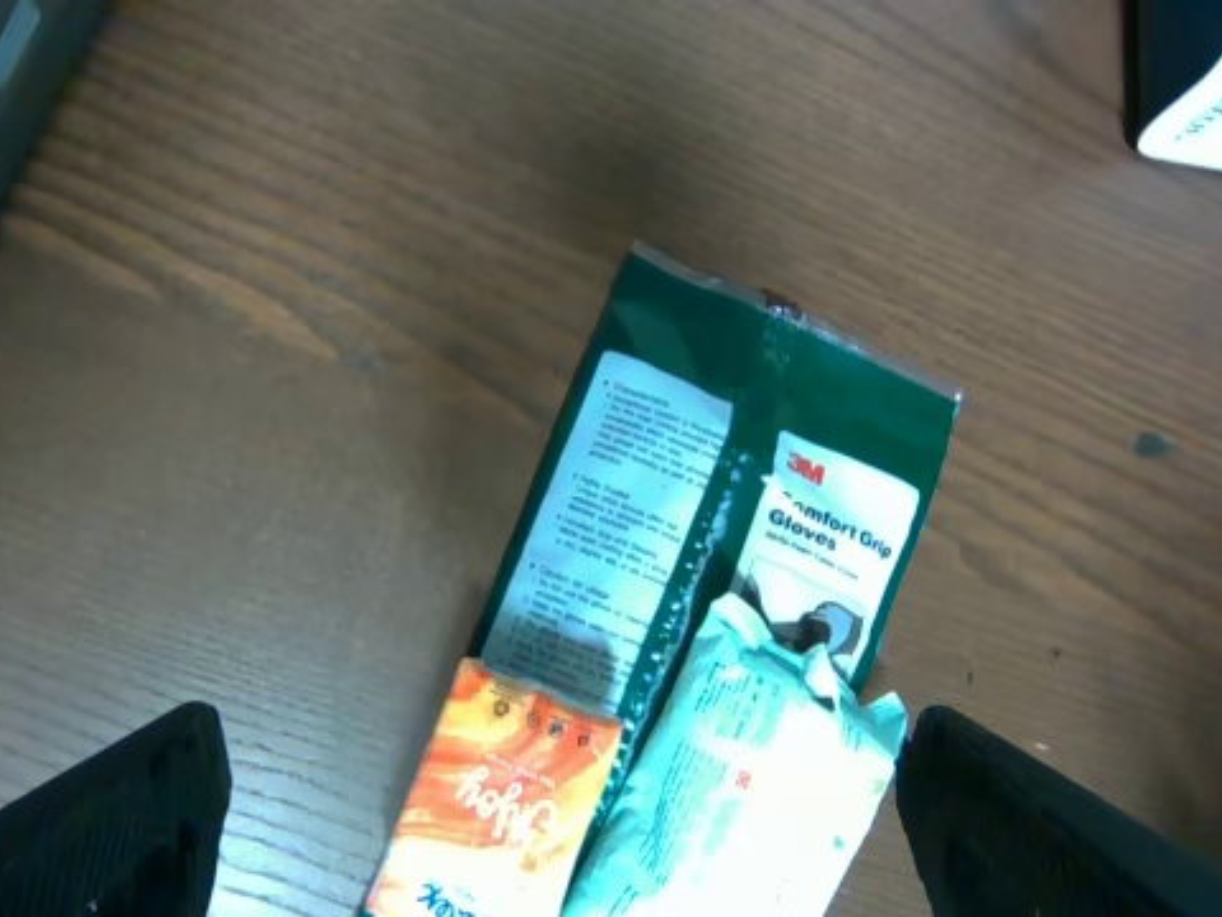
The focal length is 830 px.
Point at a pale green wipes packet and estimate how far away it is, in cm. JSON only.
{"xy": [759, 780], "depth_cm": 24.8}
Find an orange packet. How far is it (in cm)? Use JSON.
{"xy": [487, 839], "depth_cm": 23.0}
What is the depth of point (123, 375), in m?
0.27
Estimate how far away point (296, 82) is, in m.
0.29
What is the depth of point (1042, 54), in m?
0.35
